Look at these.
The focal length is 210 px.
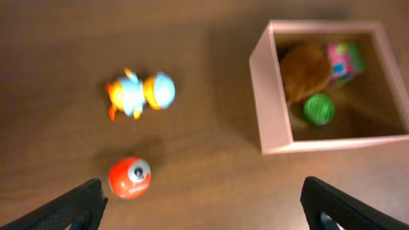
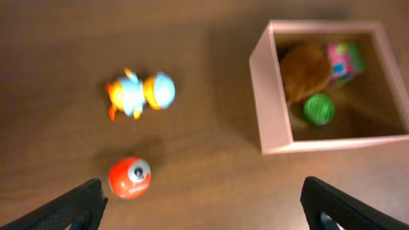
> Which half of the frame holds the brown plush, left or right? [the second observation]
right
